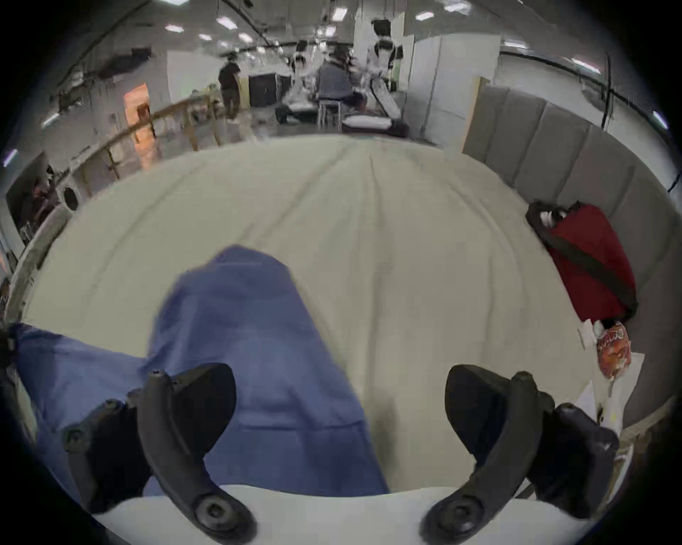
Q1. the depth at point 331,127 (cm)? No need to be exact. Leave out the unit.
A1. 244

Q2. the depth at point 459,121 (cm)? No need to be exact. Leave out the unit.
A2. 165

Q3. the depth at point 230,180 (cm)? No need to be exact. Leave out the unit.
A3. 34

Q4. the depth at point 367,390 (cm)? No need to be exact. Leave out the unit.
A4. 13

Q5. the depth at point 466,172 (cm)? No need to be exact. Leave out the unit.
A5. 46

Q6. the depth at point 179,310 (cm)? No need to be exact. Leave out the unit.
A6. 15

